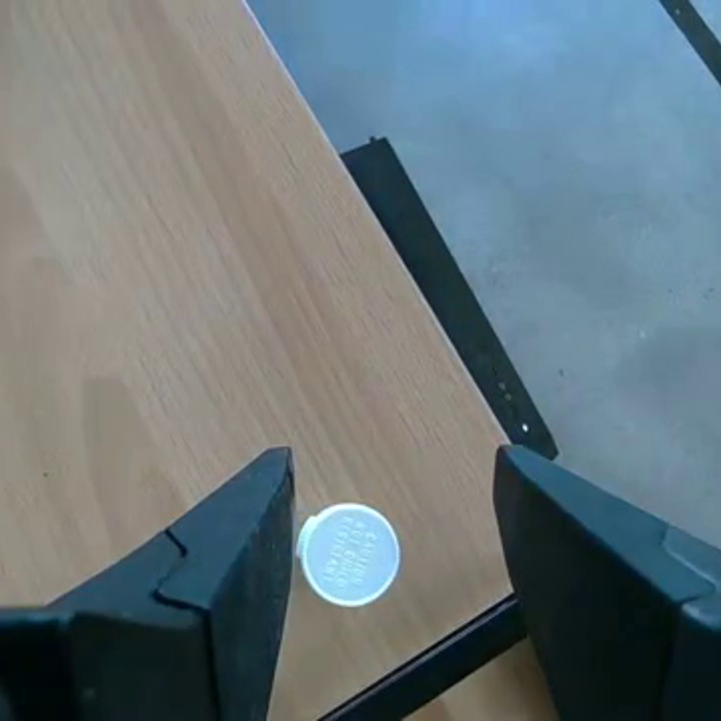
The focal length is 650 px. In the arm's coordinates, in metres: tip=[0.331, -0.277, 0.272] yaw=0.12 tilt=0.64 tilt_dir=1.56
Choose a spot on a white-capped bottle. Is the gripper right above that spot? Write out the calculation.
White-capped bottle: at (345, 555)
Where the gripper would land: (358, 498)
Offset right in the picture ~ -0.004 m
Offset up in the picture ~ -0.015 m
Picture right, in the arm's axes = (cos(yaw), sin(yaw)) = (cos(0.12), sin(0.12)) = (0.993, 0.120)
Picture up, in the arm's axes = (-sin(yaw), cos(yaw)) = (-0.120, 0.993)
Move = offset right * picture right + offset up * picture up = -0.004 * (0.993, 0.120) + (-0.015) * (-0.120, 0.993) = (-0.002, -0.015) m
Goal = tip + move = (0.331, -0.277) + (-0.002, -0.015) = (0.329, -0.292) m
Distance to move = sqrt((-0.002)**2 + (-0.015)**2) = 0.015 m
Lined up (within 0.02 m)? 0.015 < 0.02, so yes
